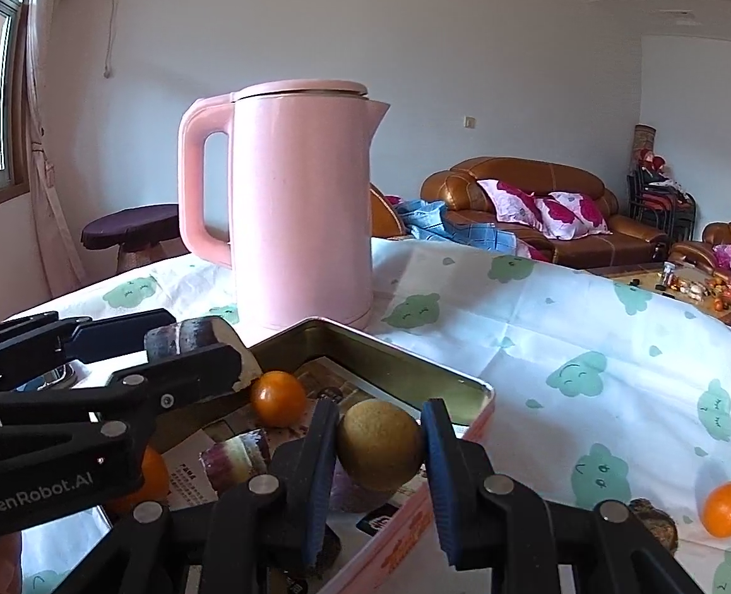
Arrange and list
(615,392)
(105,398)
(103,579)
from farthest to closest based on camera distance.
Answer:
1. (615,392)
2. (105,398)
3. (103,579)

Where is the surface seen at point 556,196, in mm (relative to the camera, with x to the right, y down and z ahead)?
(1457, -782, 2650)

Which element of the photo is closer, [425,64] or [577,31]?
[425,64]

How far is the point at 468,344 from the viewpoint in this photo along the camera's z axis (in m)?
0.349

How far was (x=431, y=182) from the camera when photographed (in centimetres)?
262.7

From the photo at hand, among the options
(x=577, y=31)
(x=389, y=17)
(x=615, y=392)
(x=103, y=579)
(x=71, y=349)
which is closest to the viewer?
(x=103, y=579)

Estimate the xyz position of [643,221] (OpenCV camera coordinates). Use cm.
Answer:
(281.2, -80.0, 314.7)

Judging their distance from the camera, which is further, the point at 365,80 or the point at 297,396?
the point at 365,80

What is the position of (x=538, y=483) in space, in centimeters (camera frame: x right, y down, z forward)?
(10.3, 11.1, 19.5)

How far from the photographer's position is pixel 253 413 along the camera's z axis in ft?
0.822

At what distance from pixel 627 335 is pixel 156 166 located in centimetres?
240.9

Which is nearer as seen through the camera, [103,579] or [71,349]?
[103,579]

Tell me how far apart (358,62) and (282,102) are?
7.850 ft

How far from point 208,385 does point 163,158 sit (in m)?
2.357

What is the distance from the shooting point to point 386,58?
227.0 cm

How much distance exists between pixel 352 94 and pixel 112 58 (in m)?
2.362

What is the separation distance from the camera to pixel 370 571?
0.410 feet

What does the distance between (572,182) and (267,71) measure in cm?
254.0

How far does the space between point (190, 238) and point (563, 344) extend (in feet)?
1.225

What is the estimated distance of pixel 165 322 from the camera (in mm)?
172

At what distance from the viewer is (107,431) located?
3.00 inches

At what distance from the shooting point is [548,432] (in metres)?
0.238

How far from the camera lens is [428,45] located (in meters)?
2.327
